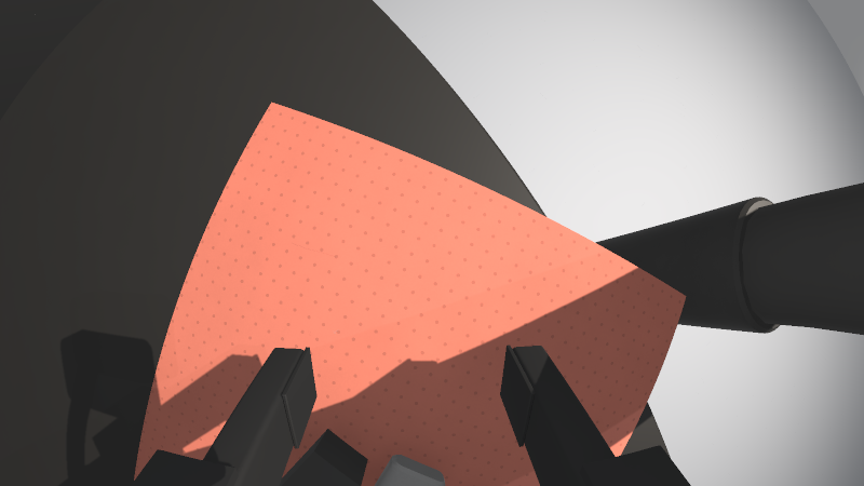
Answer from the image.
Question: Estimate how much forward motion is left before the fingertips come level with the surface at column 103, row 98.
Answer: It's 9.6 cm.

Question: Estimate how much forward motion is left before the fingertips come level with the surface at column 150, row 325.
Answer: It's 4.0 cm.

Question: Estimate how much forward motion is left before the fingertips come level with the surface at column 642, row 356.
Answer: It's 3.0 cm.

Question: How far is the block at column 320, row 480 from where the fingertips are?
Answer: It measures 6.7 cm.

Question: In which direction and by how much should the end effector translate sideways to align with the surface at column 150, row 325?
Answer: Looks like 14.9 cm to the left.

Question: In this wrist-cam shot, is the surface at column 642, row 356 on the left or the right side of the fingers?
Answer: Going by the photo, right.

